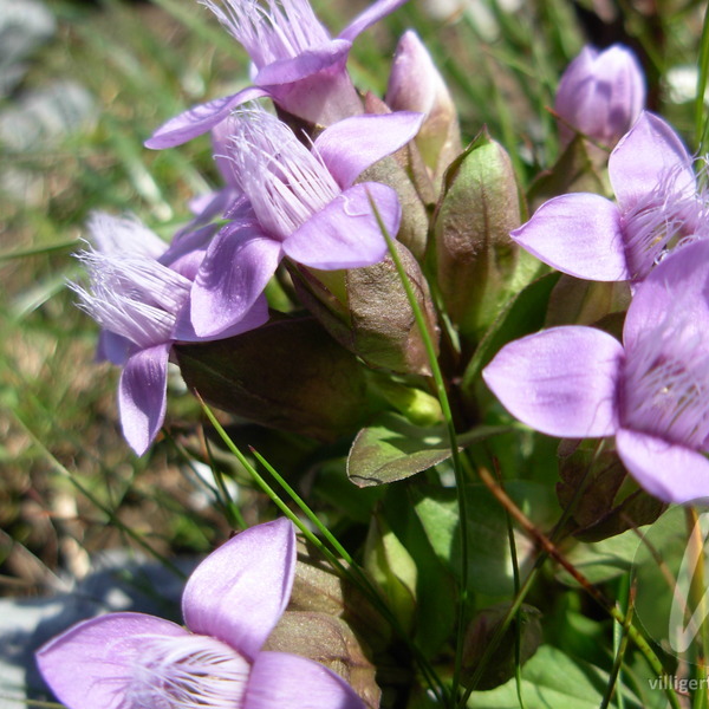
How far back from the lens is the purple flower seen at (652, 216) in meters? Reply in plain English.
0.097 meters, roughly.
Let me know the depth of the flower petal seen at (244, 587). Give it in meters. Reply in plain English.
Depth: 0.093 meters.
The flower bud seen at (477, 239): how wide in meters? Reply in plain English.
Something like 0.007 meters.
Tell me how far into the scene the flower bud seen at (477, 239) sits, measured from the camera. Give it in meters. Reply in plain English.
The camera is 0.108 meters from the flower bud seen at (477, 239).
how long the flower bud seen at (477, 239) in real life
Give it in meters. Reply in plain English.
Approximately 0.018 meters.
